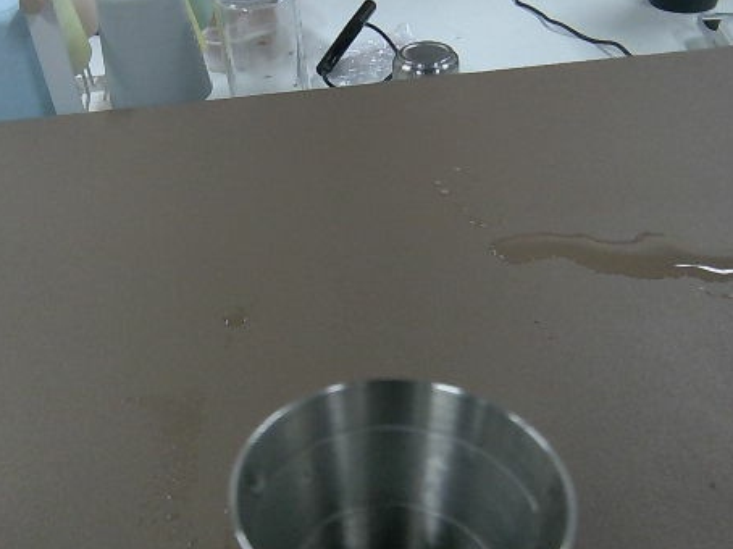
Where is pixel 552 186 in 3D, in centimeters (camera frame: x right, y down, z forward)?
(9.5, -4.5, 39.1)

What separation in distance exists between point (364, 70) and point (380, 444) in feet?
1.913

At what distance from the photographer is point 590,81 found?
1.559 feet

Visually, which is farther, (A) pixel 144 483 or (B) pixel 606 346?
(B) pixel 606 346

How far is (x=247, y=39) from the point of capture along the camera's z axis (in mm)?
514

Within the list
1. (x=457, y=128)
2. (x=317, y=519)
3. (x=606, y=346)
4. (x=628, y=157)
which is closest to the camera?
(x=317, y=519)

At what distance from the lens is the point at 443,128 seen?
1.444 ft

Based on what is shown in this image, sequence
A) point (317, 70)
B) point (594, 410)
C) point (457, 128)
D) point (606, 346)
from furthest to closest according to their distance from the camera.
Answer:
1. point (317, 70)
2. point (457, 128)
3. point (606, 346)
4. point (594, 410)

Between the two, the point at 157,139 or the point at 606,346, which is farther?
the point at 157,139

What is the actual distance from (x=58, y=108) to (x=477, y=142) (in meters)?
0.287

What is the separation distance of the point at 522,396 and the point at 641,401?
4.3 cm

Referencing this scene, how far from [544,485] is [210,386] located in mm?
159

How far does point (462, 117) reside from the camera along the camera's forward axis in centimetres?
44.9

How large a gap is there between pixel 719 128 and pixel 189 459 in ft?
1.101

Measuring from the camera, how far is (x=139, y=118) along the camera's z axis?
46.9 centimetres

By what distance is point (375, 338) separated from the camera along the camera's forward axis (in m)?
0.314

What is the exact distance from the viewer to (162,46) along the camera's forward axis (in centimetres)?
50.1

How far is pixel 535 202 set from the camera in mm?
381

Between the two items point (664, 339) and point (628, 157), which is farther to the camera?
point (628, 157)

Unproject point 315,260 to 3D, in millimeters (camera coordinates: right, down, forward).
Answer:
(-24, -6, 354)

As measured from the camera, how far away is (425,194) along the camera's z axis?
392 millimetres

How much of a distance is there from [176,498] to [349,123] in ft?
0.859

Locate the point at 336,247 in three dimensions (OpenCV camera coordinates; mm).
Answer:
(-14, -13, 361)
